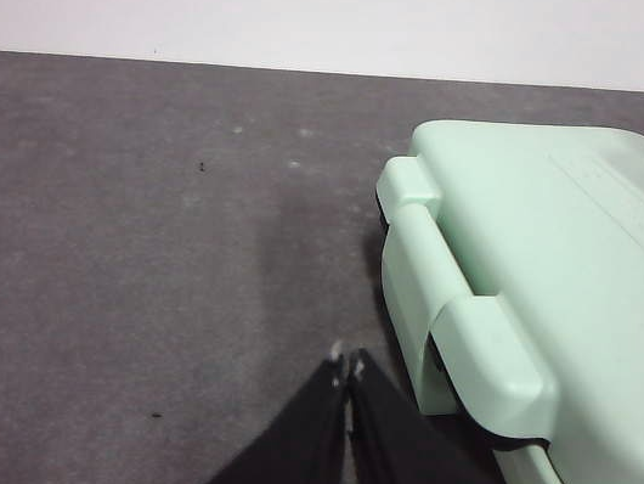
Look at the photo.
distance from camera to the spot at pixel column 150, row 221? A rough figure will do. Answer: around 0.38 m
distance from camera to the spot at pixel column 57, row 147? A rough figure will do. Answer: around 0.46 m
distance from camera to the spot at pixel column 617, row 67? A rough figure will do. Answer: around 0.75 m
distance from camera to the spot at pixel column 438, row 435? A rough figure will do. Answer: around 0.08 m
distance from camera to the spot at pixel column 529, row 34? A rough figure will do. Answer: around 0.71 m
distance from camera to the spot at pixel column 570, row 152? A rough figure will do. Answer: around 0.32 m
